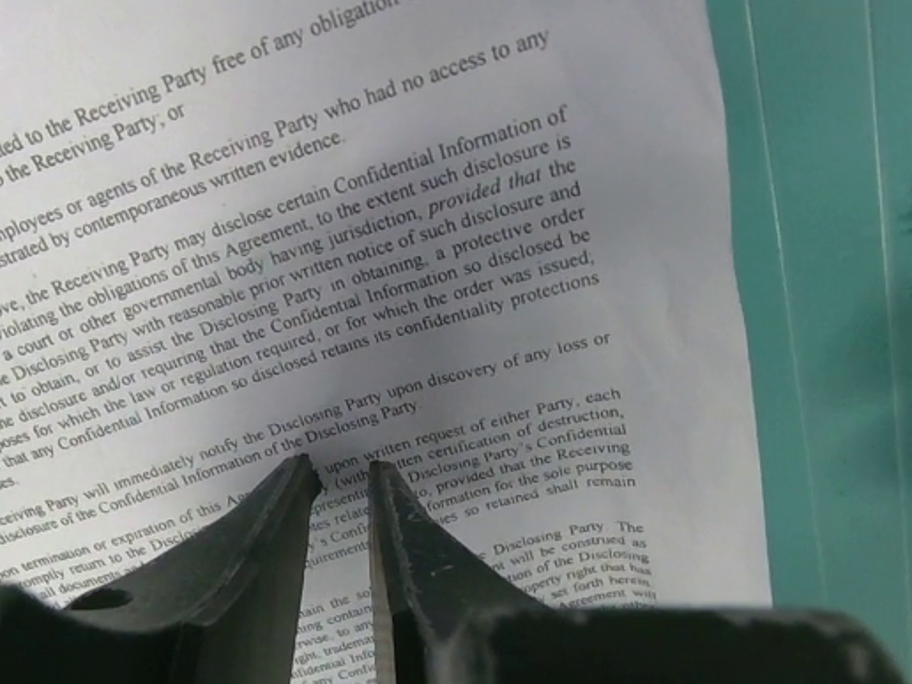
left or right to line up w/ the teal-green folder near <822, 45>? Answer: right
For this image, determine the depth of the teal-green folder near <822, 45>. Answer in inches. Answer: 4.9 inches
